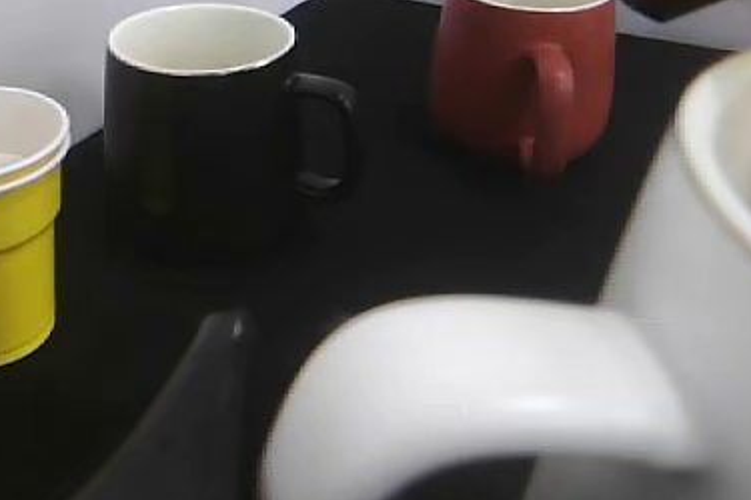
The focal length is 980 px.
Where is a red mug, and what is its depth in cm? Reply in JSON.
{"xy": [523, 77], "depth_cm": 47.6}
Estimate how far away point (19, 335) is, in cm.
36.3
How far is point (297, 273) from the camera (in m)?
0.415
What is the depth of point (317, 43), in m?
0.649
